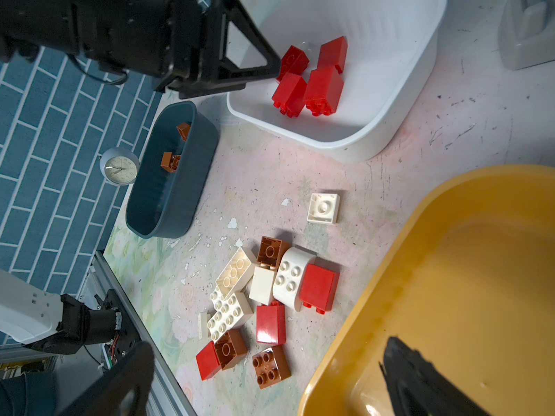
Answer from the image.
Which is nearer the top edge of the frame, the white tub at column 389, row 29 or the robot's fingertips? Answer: the white tub at column 389, row 29
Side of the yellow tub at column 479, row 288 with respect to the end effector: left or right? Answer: right
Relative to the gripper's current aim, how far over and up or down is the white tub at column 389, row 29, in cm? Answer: right: 14.7 centimeters and up: 14.7 centimeters
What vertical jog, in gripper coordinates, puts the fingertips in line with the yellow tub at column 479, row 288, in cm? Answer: down: 3.9 centimeters
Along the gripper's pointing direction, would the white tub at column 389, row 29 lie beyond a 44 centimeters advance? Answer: nope
